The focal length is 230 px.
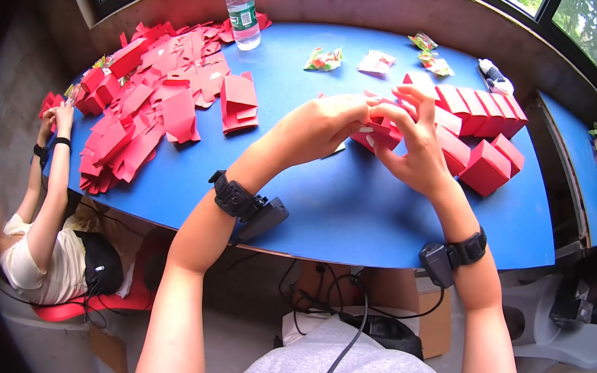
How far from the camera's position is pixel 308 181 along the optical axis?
0.35 meters

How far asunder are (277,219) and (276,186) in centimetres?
7.7

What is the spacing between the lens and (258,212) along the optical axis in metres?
0.28

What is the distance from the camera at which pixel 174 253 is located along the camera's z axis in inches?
10.81

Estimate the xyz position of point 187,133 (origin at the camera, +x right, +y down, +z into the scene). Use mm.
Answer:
(-199, -91, 367)

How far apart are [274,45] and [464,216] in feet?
1.77

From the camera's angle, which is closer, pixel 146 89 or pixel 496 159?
pixel 496 159

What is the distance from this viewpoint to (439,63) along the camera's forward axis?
1.363 ft

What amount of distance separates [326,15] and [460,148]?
0.52 m

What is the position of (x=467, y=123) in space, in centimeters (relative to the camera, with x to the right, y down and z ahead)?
(28.1, -10.6, 29.9)

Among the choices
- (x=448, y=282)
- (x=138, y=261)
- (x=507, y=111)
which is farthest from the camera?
(x=138, y=261)

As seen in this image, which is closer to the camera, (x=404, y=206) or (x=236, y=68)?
(x=404, y=206)

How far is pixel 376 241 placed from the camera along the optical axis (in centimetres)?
30.3

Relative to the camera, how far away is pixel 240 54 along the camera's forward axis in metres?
0.49

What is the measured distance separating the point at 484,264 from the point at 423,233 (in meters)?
0.10

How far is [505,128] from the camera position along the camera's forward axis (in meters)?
0.30

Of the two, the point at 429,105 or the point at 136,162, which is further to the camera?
the point at 136,162

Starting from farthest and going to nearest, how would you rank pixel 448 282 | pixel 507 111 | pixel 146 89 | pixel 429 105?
pixel 146 89
pixel 507 111
pixel 448 282
pixel 429 105

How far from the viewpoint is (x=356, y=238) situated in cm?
30.8

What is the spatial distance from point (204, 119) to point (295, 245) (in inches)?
11.54

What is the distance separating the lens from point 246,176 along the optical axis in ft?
0.83

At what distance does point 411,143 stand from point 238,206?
0.674 feet

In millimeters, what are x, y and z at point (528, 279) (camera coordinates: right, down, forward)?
(1441, 633, 810)
